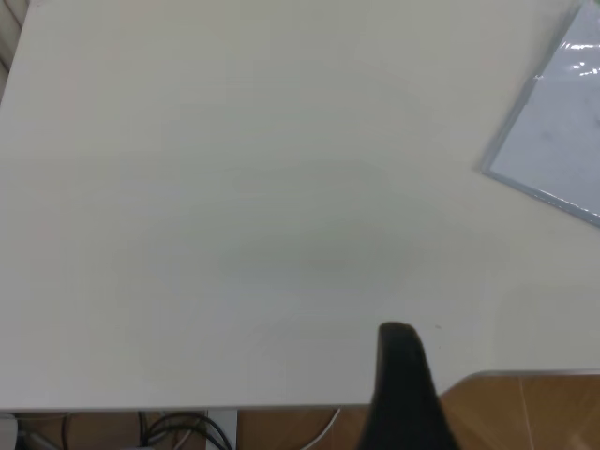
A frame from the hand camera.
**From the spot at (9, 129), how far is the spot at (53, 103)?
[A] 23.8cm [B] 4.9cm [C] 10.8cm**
B

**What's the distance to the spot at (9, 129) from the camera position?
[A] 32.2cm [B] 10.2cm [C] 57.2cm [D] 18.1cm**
C

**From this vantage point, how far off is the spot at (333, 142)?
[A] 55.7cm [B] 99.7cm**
A

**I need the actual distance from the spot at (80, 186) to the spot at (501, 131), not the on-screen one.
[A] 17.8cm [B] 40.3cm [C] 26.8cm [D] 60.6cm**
B

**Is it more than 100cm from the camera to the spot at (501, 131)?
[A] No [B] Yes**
A

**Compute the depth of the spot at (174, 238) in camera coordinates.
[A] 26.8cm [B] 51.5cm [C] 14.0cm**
B

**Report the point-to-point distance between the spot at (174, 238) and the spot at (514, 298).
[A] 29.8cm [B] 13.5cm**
A

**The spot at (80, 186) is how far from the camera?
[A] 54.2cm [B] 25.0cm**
A

